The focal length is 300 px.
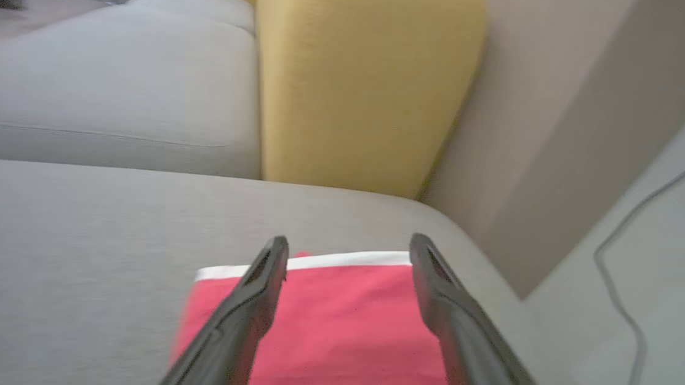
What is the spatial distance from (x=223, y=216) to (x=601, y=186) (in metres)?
0.520

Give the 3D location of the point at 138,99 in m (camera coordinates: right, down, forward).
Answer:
(-0.359, -0.163, 0.530)

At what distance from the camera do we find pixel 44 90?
0.472 meters

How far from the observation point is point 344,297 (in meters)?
0.199

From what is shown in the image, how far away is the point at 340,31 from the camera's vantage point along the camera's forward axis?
40.4 cm

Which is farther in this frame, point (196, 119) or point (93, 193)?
point (196, 119)

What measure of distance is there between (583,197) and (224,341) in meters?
0.534

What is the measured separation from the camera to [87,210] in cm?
27.7

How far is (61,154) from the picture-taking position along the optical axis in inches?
17.53

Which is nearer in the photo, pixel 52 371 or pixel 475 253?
pixel 52 371

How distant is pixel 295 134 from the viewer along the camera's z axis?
48.9 cm

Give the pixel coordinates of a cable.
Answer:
(623, 222)

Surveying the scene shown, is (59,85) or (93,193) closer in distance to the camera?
(93,193)

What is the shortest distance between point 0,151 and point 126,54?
0.348 m

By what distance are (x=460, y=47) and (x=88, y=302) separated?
51.1 centimetres

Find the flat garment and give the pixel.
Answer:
(343, 336)

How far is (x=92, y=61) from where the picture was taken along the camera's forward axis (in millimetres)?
593

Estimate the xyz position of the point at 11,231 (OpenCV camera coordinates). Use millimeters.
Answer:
(-268, 32, 235)

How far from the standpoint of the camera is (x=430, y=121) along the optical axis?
0.503 m
